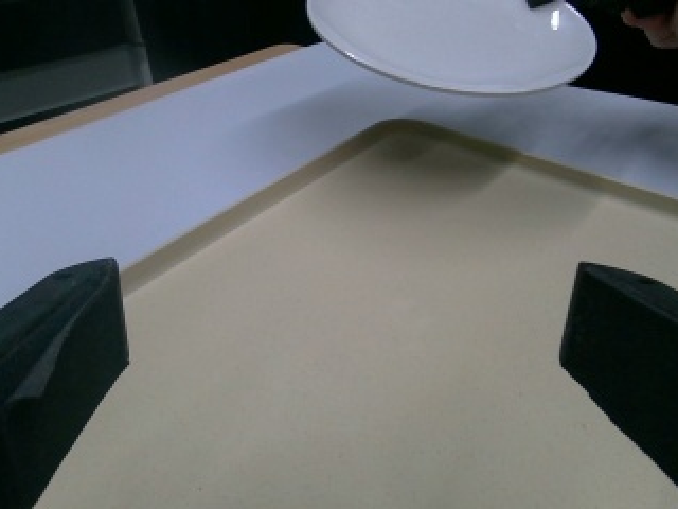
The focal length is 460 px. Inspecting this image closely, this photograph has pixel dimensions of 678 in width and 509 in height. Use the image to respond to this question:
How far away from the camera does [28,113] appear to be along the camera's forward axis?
147.5 centimetres

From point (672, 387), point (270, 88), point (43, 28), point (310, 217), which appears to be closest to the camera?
point (672, 387)

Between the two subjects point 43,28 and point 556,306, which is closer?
point 556,306

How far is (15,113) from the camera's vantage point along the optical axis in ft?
4.725

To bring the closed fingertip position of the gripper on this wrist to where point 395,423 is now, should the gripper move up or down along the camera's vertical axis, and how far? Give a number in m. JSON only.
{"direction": "down", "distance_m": 0.064}

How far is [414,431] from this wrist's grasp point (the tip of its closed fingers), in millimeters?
109

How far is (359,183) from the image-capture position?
1.133ft

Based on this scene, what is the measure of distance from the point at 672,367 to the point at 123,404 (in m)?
0.195

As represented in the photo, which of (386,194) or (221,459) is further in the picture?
(386,194)

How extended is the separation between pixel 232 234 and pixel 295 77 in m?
0.317

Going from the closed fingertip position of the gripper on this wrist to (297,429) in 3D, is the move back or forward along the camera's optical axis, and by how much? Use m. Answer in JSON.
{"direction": "forward", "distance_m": 0.077}

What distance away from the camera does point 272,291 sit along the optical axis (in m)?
0.254

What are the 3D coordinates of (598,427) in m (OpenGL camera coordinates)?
(0.108, -0.072, -0.201)

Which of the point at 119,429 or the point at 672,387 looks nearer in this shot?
the point at 672,387

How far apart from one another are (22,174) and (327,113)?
0.904ft

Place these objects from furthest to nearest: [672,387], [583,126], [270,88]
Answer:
[270,88] > [583,126] > [672,387]

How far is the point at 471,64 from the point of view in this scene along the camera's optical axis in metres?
0.339

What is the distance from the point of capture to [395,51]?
1.103ft

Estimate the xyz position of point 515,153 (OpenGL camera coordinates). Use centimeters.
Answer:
(13.4, 7.7, -36.5)

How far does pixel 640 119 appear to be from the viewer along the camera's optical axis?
45.6 centimetres

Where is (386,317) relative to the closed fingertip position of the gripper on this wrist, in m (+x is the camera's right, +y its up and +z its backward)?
(0.025, -0.025, -0.130)

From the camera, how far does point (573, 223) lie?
31.5 centimetres

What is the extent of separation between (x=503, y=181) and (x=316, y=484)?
262 millimetres

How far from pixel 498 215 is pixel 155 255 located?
223 millimetres

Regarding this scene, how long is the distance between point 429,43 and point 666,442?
0.333 meters

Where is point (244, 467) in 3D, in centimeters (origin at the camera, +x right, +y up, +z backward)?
(-3.7, -8.3, -17.7)

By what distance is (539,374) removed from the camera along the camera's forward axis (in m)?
0.221
